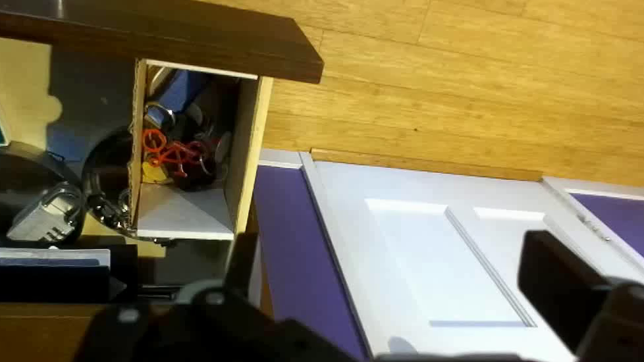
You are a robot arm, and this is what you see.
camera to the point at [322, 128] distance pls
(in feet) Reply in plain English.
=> The depth of the point at [322, 128] is 5.1 feet.
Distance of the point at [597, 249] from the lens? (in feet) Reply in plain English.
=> From the lens, the point at [597, 249] is about 5.3 feet away.
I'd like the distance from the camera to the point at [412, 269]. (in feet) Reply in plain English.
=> The range from the camera to the point at [412, 269] is 4.1 feet.
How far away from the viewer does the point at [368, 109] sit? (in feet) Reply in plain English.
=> Along the camera's viewing axis, the point at [368, 109] is 5.1 feet out.
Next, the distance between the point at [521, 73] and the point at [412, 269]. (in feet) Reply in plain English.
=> Between the point at [521, 73] and the point at [412, 269], the distance is 2.7 feet.
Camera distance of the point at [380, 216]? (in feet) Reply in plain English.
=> From the viewpoint of this photo, the point at [380, 216] is 4.6 feet away.
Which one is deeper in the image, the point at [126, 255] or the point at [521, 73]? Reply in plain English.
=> Checking the point at [521, 73] against the point at [126, 255], the farther from the camera turns out to be the point at [521, 73].
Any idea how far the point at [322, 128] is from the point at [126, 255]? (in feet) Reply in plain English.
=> The straight-line distance between the point at [322, 128] and the point at [126, 255] is 3.7 feet.
